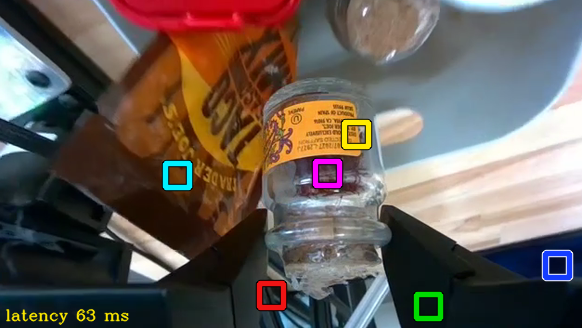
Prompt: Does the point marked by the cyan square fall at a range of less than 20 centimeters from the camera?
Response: Yes

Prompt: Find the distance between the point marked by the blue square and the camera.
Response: 39.1 centimeters

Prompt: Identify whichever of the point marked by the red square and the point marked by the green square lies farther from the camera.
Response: The point marked by the red square

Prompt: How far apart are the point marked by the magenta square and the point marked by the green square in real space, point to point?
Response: 4.2 centimeters

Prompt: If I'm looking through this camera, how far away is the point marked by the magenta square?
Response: 8.8 centimeters

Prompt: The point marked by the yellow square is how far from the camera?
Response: 9.3 centimeters

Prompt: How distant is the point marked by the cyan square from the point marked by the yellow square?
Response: 5.5 centimeters

